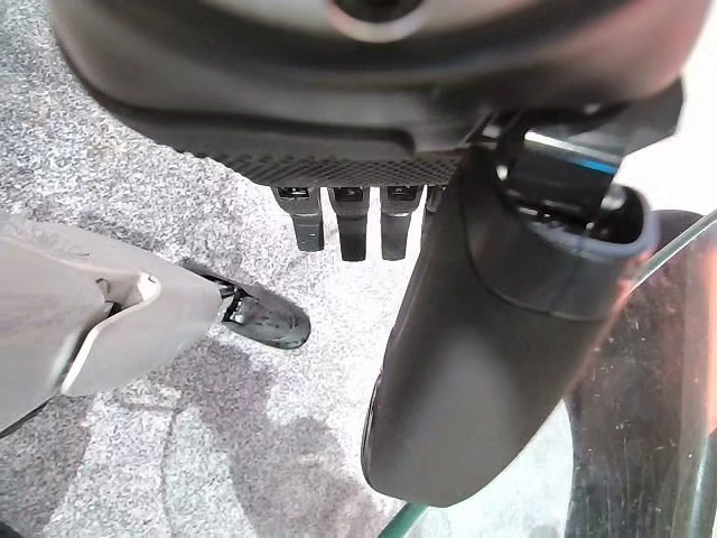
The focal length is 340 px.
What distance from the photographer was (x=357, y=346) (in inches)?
21.40

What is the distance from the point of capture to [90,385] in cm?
15.4

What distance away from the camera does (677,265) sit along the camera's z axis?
239 millimetres

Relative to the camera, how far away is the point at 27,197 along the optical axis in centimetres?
41.6

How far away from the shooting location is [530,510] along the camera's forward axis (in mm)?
632

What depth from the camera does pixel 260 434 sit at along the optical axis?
19.33 inches

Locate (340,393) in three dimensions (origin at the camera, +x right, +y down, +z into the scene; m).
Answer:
(-0.055, 0.172, 0.531)

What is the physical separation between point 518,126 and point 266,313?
0.456 meters

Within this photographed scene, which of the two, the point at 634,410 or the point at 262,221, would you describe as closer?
the point at 634,410

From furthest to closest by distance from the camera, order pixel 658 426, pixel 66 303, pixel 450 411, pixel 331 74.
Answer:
pixel 658 426 > pixel 66 303 > pixel 450 411 > pixel 331 74

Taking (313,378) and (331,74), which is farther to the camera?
(313,378)

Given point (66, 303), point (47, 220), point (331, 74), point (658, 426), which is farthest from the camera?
point (47, 220)

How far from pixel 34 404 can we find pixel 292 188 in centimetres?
13.0

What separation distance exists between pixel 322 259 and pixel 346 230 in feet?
1.201

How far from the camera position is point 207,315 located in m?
0.298

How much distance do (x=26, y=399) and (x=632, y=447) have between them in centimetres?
32.4

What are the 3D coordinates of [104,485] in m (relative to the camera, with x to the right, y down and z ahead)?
(-0.340, 0.254, 0.428)

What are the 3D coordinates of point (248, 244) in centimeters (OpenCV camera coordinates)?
(-18.6, -5.6, 50.1)

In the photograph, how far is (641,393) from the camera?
231 mm

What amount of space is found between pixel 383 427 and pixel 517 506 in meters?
0.700

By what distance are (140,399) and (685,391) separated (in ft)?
1.845

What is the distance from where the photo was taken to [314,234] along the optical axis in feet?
0.538

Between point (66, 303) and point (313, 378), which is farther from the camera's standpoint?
point (313, 378)
